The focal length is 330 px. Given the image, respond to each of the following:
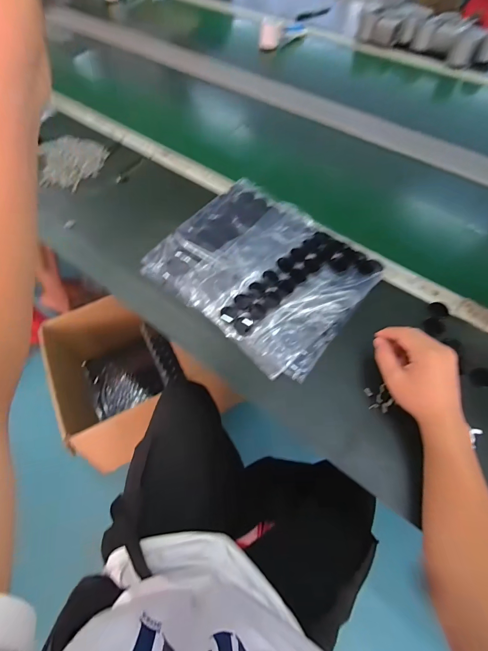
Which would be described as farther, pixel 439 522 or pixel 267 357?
pixel 267 357

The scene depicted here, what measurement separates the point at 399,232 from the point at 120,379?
106.5 cm

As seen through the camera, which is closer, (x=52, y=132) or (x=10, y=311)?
(x=10, y=311)

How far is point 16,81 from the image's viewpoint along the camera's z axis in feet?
0.621

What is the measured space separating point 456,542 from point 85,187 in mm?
855

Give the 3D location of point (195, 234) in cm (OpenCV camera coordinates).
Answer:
(-9.2, -17.3, 62.9)

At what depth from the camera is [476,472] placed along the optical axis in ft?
1.211

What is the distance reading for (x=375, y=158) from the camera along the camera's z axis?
997 mm

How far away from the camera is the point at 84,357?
1156mm

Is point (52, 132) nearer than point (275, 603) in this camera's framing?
No

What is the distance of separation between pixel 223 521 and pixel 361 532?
11.72 inches

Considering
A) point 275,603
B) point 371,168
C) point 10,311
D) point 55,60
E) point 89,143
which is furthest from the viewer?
point 55,60

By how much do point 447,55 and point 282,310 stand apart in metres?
0.940

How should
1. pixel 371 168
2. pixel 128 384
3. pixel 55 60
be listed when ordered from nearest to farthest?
1. pixel 371 168
2. pixel 128 384
3. pixel 55 60

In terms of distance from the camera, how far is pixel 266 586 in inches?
18.83

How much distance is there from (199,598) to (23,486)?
2.839ft

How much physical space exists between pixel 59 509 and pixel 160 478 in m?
0.714

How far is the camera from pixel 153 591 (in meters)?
0.411

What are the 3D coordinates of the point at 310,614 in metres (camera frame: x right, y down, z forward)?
(0.099, 0.433, 0.494)

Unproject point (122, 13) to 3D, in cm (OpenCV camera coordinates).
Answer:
(-46.4, -119.2, 126.1)

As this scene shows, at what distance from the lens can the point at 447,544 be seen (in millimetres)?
356

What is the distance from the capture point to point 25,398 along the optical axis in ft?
3.311

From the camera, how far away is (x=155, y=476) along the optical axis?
578mm
